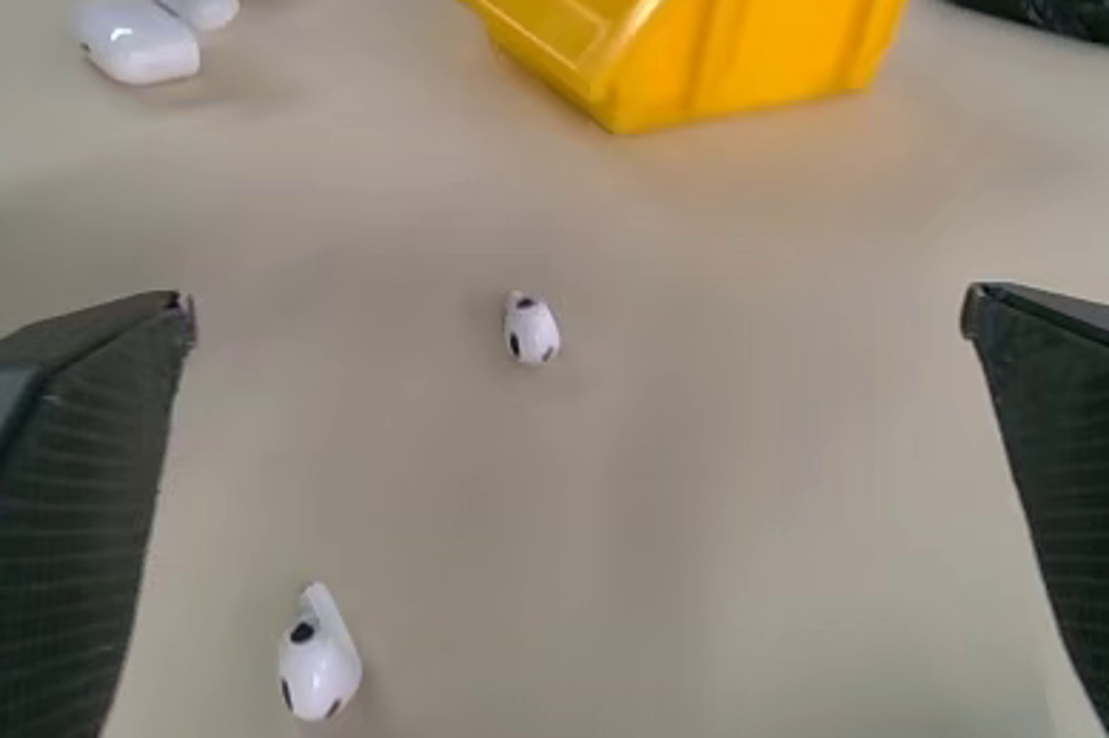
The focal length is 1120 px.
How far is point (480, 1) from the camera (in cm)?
48.9
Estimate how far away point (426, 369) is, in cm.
32.2
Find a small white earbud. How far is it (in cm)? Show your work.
Position in the image: (320, 662)
Endpoints: (320, 585), (320, 719)
Size in pixels = 719 - 585 = 134 px
Physical size: about 2.8 cm
Distance = focal length * physical size / size in pixels = 1120 * 2.8 / 134 = 23.4 cm
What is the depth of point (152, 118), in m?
0.429
